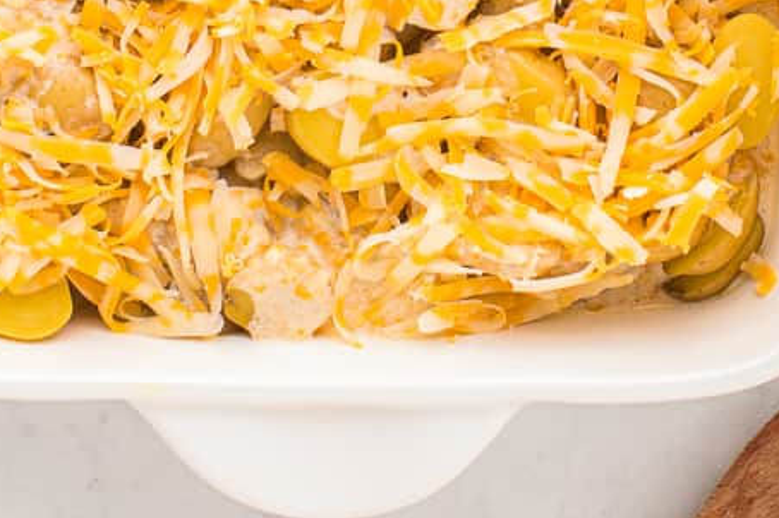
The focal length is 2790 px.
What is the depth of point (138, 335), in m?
0.632
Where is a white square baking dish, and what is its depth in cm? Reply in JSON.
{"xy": [325, 383], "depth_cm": 60.6}
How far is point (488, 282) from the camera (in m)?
0.630
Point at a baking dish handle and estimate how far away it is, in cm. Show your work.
Position in the image: (326, 455)
Opposite edges: (158, 434), (479, 451)
Size in the image = sqrt((479 - 158)^2 + (451 - 434)^2) = 321 px
Real size ≈ 7.3 cm
Distance from the camera = focal length * real size / size in the image = 2790 * 7.3 / 321 = 63.4 cm
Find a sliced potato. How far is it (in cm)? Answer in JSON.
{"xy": [6, 309], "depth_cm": 62.2}
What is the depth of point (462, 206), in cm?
61.6
